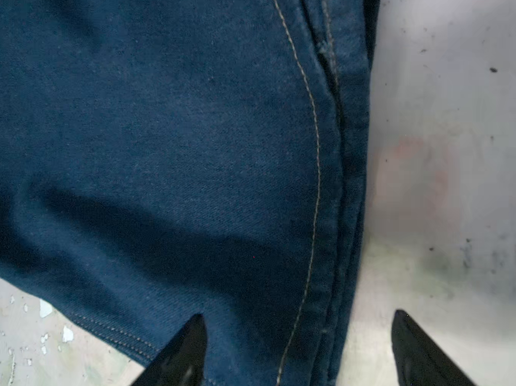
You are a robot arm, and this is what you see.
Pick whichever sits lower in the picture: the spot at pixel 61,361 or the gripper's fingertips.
the spot at pixel 61,361
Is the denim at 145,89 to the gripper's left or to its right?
left
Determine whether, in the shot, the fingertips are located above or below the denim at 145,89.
below
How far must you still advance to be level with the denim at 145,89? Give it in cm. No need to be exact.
8
